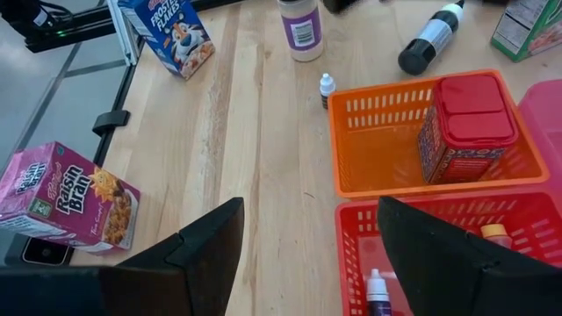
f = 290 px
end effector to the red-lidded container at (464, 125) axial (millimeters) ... 106
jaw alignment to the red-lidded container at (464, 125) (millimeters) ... right by 121; up by 7
